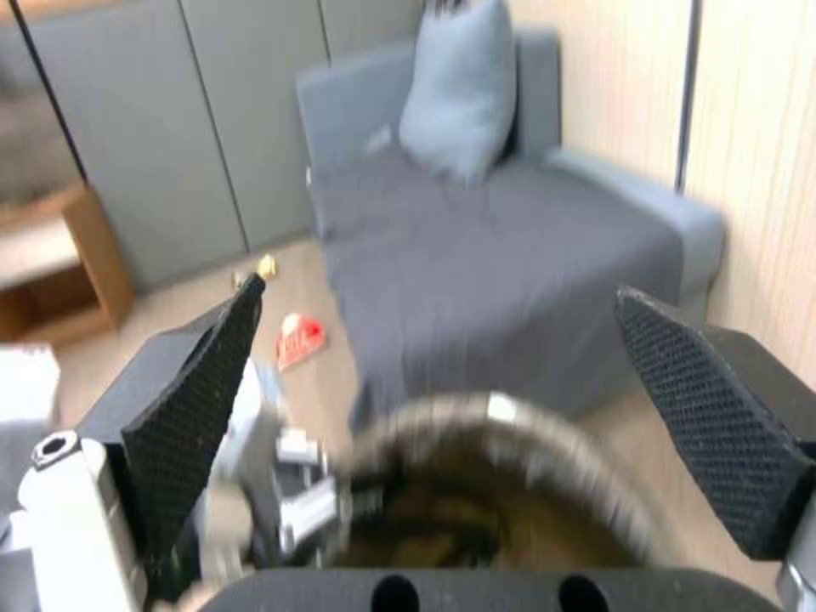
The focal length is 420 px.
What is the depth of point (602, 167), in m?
1.084
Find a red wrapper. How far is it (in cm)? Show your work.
Location: (299, 337)
Edge pixels: (275, 348), (322, 325)
Apparent size = √((322 - 275)² + (348 - 325)²) = 52 px
Real size ≈ 16.6 cm
Distance = focal length · real size / apparent size = 420 · 16.6 / 52 = 134.1 cm
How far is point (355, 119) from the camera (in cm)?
177.6
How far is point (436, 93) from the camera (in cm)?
134.6
